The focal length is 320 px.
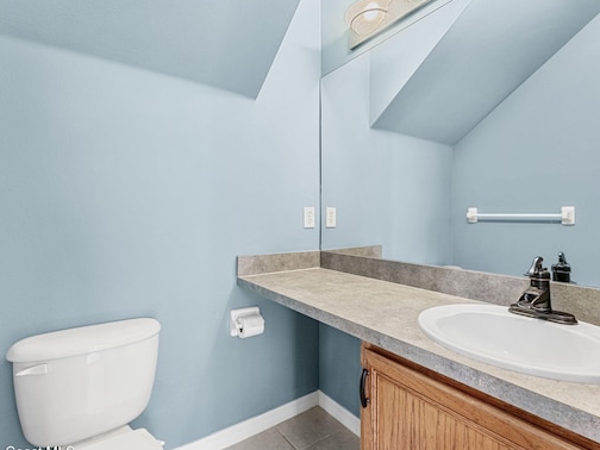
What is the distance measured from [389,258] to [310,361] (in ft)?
2.77

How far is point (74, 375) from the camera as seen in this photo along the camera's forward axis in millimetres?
1051

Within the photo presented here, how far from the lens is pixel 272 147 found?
5.57 feet

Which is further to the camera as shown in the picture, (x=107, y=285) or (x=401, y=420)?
(x=107, y=285)

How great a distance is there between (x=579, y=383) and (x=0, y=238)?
5.45 ft

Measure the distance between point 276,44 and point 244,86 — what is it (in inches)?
9.7

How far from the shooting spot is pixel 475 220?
125cm

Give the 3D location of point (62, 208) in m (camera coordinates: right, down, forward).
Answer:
(-0.90, -0.06, 1.18)

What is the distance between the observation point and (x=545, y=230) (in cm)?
105

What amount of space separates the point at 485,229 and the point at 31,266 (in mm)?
1696

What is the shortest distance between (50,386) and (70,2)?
1.30 m

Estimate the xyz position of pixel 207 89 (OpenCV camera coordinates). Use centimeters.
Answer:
(-44, -64, 149)

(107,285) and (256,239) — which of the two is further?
(256,239)

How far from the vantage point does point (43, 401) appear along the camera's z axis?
1020 millimetres

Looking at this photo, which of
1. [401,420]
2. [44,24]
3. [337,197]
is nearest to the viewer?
[401,420]

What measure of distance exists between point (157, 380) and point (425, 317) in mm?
1186

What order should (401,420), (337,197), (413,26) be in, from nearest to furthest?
(401,420), (413,26), (337,197)

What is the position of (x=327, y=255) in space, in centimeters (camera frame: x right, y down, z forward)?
(16, 18, 187)

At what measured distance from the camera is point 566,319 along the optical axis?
2.91 ft

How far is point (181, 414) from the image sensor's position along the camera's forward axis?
1.48m

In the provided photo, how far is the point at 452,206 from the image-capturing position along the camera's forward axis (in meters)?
1.32

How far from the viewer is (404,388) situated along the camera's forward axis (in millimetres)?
877

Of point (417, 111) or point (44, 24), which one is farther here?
point (417, 111)
